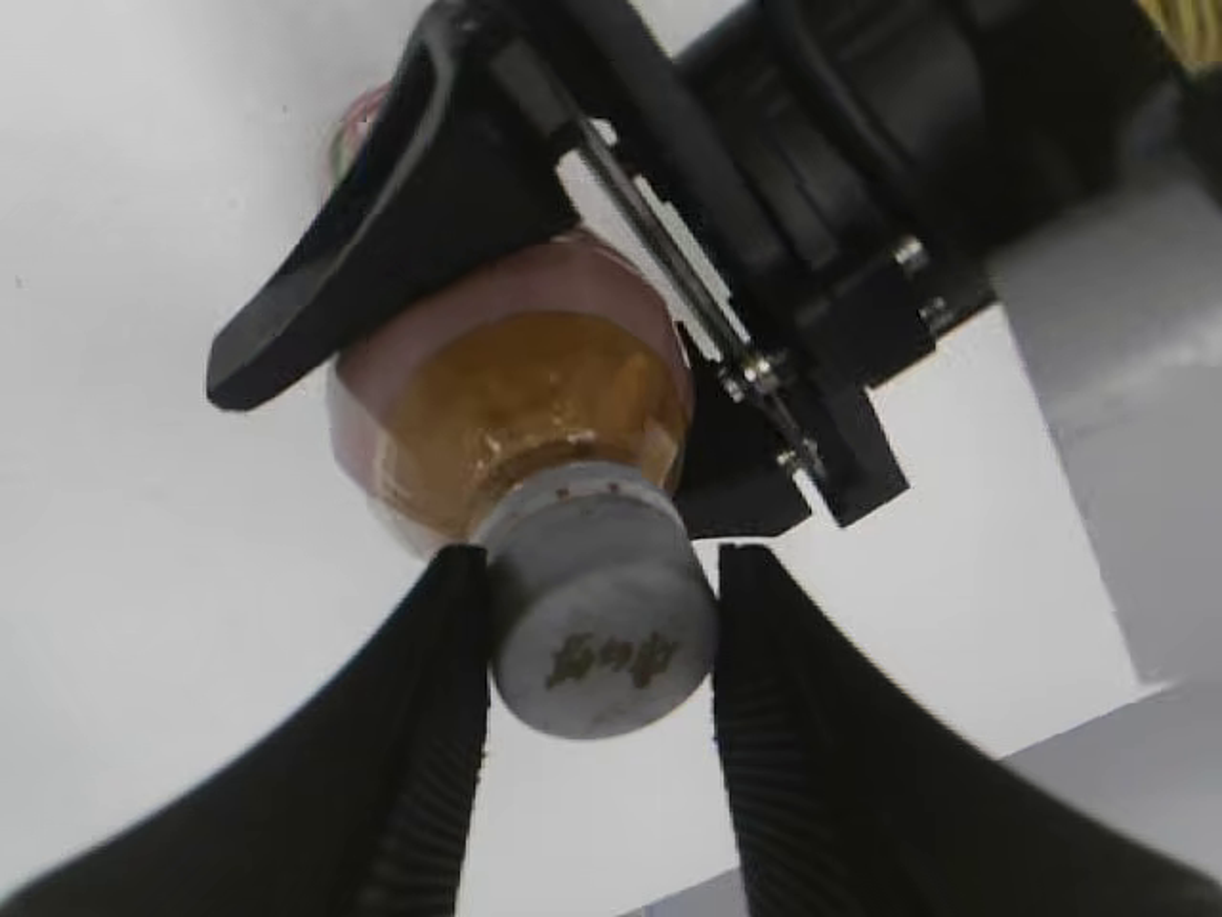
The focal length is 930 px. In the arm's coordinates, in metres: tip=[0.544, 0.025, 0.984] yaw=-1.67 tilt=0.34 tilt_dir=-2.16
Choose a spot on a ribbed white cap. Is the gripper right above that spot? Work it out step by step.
Ribbed white cap: pixel (600, 618)
Going straight down, the gripper lands at: (606, 620)
Offset right in the image: about -0.004 m
Offset up in the image: about 0.013 m
Image right, in the arm's axes = (cos(yaw), sin(yaw)) = (cos(-1.67), sin(-1.67)) = (-0.099, -0.995)
Image up, in the arm's axes = (-sin(yaw), cos(yaw)) = (0.995, -0.099)
Move = offset right * image right + offset up * image up = -0.004 * (-0.099, -0.995) + 0.013 * (0.995, -0.099) = (0.013, 0.003) m
Target = tip + move = (0.544, 0.025) + (0.013, 0.003) = (0.557, 0.028) m
Distance to move = sqrt(0.013^2 + 0.003^2) = 0.013 m
Lined up (within 0.02 m)? 0.013 < 0.02, so yes
